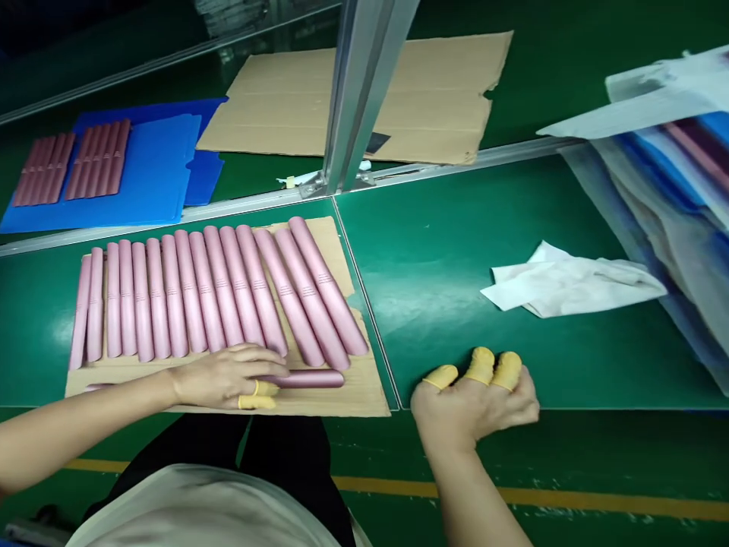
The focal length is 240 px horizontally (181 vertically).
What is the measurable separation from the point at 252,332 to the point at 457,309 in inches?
10.65

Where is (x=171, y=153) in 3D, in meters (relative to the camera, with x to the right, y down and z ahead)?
(-0.369, -0.343, 0.382)

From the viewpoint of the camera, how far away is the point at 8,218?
10.27 inches

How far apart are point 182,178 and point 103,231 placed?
220 millimetres

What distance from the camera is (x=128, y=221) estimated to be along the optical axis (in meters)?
0.33

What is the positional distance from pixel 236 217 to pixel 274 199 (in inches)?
3.21

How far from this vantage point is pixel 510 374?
378mm

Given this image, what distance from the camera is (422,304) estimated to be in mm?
399

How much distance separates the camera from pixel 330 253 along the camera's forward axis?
0.38m

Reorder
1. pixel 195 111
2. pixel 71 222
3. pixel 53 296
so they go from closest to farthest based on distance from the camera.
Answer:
1. pixel 53 296
2. pixel 71 222
3. pixel 195 111

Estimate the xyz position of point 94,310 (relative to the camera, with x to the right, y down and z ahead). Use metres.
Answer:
(-0.444, 0.094, 0.271)

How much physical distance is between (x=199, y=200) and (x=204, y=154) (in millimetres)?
142

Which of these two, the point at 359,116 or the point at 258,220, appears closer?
the point at 359,116

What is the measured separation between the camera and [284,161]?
16.99 inches

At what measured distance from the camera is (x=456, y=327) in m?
0.40

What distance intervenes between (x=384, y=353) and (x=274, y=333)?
0.478ft

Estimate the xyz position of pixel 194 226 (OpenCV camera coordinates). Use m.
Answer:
(-0.277, -0.114, 0.348)

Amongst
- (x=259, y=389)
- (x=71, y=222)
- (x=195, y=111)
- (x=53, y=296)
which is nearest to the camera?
(x=259, y=389)

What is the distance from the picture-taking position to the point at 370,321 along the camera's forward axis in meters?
0.38

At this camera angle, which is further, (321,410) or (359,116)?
(321,410)

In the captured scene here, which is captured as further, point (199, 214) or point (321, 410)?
point (199, 214)

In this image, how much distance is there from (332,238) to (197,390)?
320mm

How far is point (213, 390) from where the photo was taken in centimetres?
21.7
